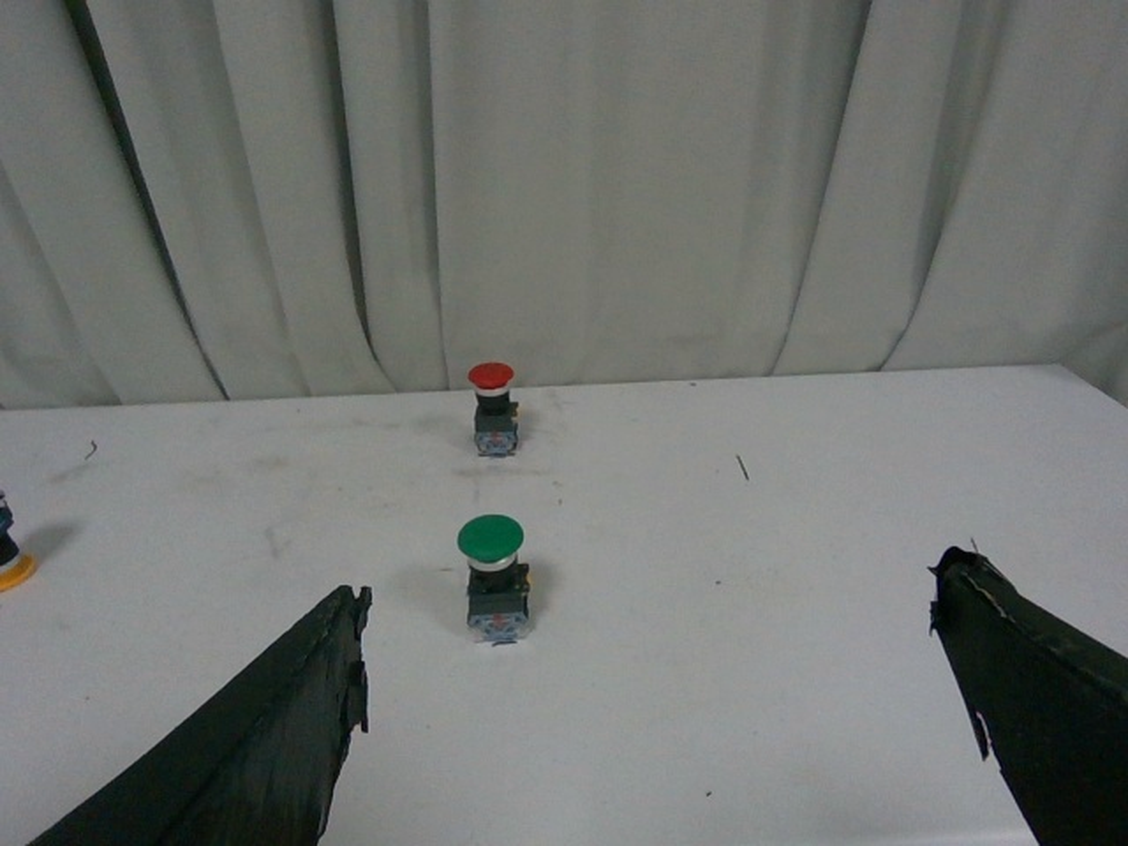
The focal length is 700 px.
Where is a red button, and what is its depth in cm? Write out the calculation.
Pixel: (490, 374)
Endpoints: (469, 379), (513, 372)
Size in the image = sqrt((513 - 469)^2 + (379 - 372)^2) = 45 px
Real size: about 3.7 cm
Depth = focal length * real size / size in the image = 700 * 3.7 / 45 = 57.6 cm
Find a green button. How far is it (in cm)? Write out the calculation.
Pixel: (490, 538)
Endpoints: (459, 538), (522, 538)
Size in the image = 522 - 459 = 63 px
Real size: about 3.7 cm
Depth = focal length * real size / size in the image = 700 * 3.7 / 63 = 41.1 cm
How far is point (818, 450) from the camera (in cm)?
61.0
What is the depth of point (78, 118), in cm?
55.2
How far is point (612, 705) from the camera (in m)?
0.396
